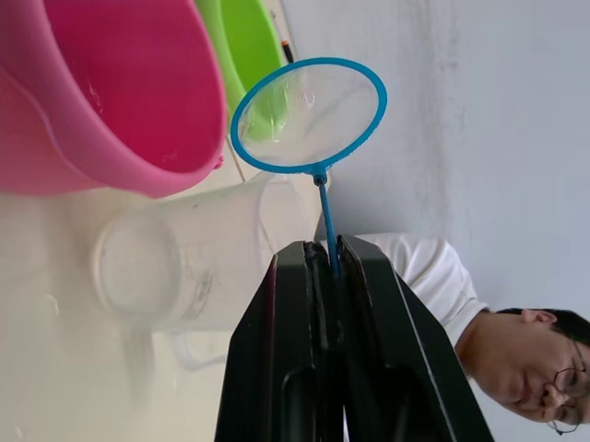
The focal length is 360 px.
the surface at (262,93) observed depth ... 19 centimetres.
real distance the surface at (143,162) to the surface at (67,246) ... 11 centimetres.
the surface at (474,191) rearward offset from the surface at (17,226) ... 59 centimetres.
